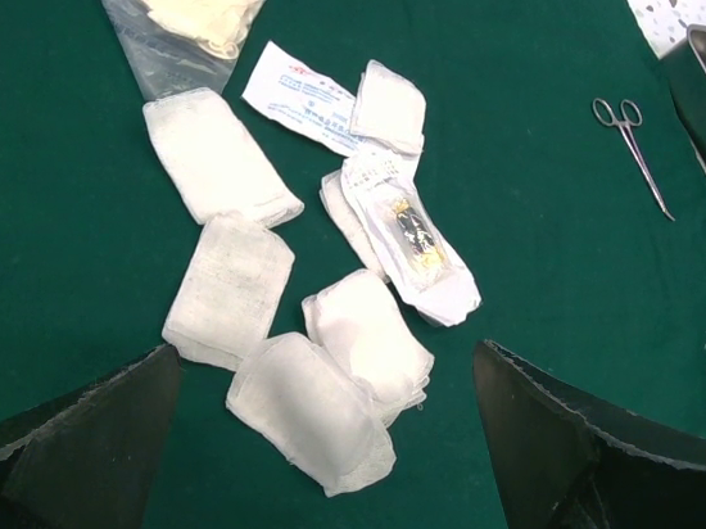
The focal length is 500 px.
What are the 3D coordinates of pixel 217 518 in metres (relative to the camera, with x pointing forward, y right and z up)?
(0.207, -0.057, -0.106)

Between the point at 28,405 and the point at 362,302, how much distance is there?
15.2 cm

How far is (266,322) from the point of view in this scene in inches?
9.65

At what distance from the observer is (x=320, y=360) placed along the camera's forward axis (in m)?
0.227

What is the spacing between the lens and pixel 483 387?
0.449 ft

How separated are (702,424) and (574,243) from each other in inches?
6.06

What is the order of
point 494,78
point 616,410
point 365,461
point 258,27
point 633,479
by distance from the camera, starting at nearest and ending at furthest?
point 633,479 → point 616,410 → point 365,461 → point 258,27 → point 494,78

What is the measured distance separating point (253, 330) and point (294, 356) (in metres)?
0.026

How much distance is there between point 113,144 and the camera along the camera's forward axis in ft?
0.806

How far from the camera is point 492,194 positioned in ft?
1.135

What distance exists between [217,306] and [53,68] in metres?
0.145

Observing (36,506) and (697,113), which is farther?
(697,113)

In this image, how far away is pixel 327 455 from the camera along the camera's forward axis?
0.215 m

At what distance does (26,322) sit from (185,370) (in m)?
0.067

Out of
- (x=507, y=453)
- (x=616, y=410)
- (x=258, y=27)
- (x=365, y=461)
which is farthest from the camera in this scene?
(x=258, y=27)

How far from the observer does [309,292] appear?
263 mm

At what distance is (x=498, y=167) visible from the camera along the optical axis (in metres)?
0.359

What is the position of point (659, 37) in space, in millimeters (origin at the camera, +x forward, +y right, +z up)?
(556, 343, 254)

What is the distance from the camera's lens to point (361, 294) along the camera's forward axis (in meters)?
0.261

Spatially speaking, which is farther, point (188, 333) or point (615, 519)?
point (188, 333)

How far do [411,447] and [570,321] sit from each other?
151 mm

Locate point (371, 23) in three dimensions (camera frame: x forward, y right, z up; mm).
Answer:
(356, 13, 171)

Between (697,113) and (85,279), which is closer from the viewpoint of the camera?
(85,279)
